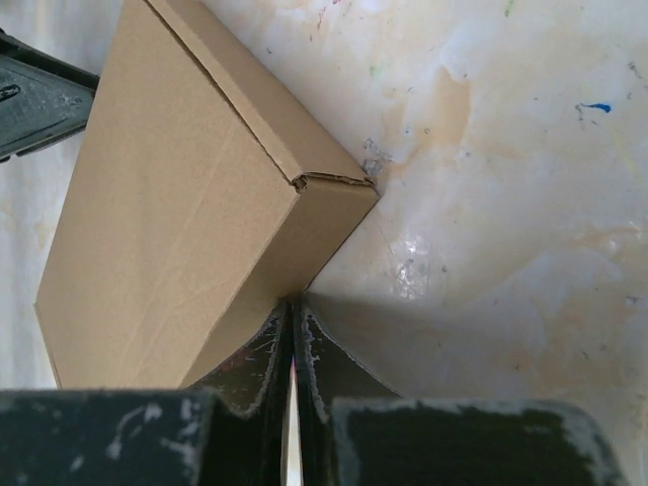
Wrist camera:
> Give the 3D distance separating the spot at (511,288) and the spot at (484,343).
approx. 1.6 centimeters
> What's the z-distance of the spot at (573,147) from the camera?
approx. 9.7 centimeters
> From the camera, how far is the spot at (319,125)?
approx. 14.2 centimeters
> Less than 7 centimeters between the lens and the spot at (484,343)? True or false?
false
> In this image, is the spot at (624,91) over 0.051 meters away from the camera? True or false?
true
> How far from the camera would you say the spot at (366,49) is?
approx. 13.2 centimeters
